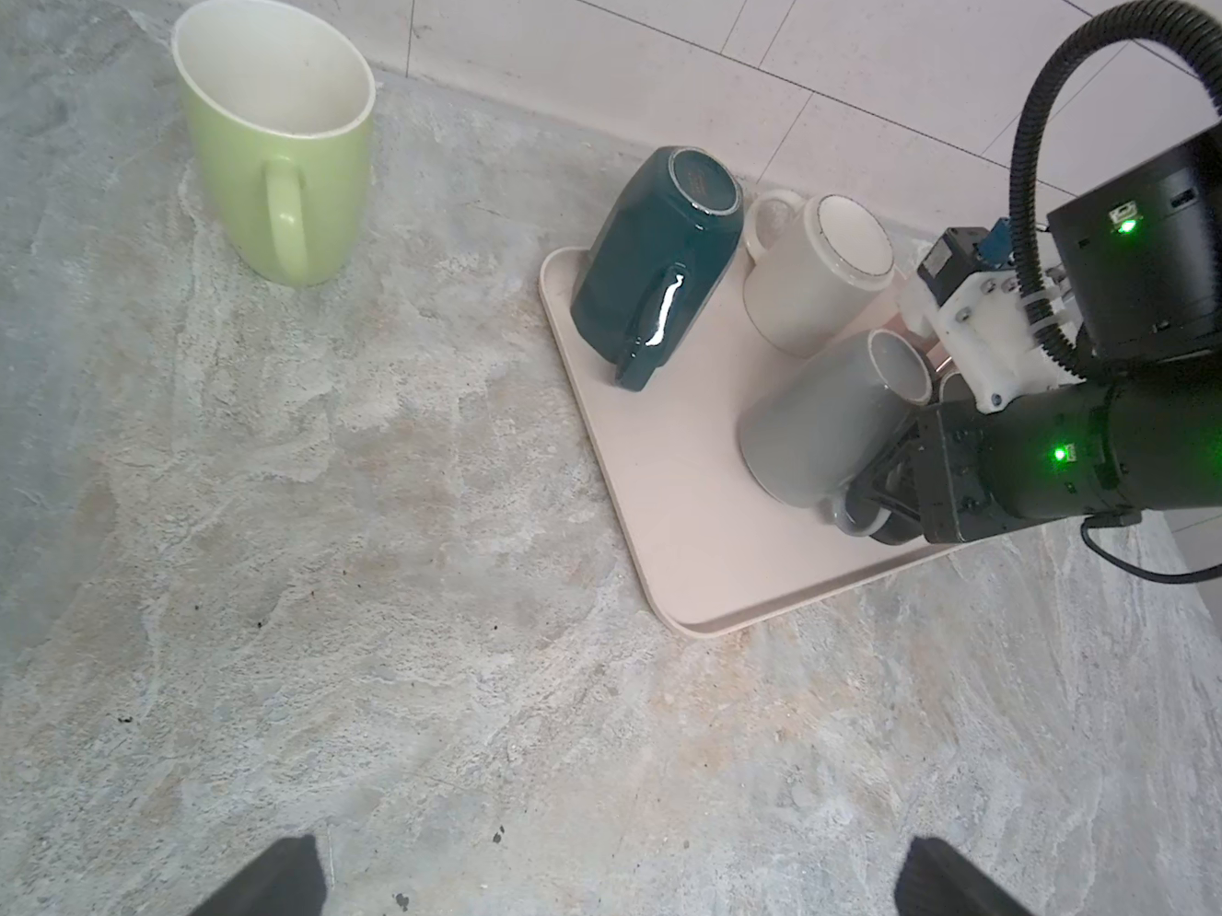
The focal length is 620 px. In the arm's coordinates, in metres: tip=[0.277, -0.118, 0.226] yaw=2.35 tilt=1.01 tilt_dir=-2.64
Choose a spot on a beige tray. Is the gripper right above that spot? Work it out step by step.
Beige tray: pixel (713, 550)
Spot straight below the gripper: (421, 852)
Gap right in the picture ≈ 0.157 m
Gap up in the picture ≈ 0.159 m
Picture right, in the arm's axes = (cos(yaw), sin(yaw)) = (cos(2.35), sin(2.35)) = (-0.703, 0.711)
Picture up, in the arm's axes = (-sin(yaw), cos(yaw)) = (-0.711, -0.703)
Move = gap right × picture right + gap up × picture up = 0.157 × (-0.703, 0.711) + 0.159 × (-0.711, -0.703) = (-0.223, 0.000) m
Target = tip + move = (0.277, -0.118) + (-0.223, 0.000) = (0.054, -0.118) m
Distance to move = √((-0.223)² + 0.000²) = 0.223 m
Lined up (within 0.02 m)? 0.223 ≥ 0.02, so no
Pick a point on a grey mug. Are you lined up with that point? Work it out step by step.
Grey mug: pixel (808, 434)
Spot straight below the gripper: (421, 852)
Gap right in the picture ≈ 0.200 m
Gap up in the picture ≈ 0.218 m
Picture right, in the arm's axes = (cos(yaw), sin(yaw)) = (cos(2.35), sin(2.35)) = (-0.703, 0.711)
Picture up, in the arm's axes = (-sin(yaw), cos(yaw)) = (-0.711, -0.703)
Move = gap right × picture right + gap up × picture up = 0.200 × (-0.703, 0.711) + 0.218 × (-0.711, -0.703) = (-0.296, -0.011) m
Target = tip + move = (0.277, -0.118) + (-0.296, -0.011) = (-0.019, -0.129) m
Distance to move = √((-0.296)² + (-0.011)²) = 0.296 m
Lined up (within 0.02 m)? 0.296 ≥ 0.02, so no
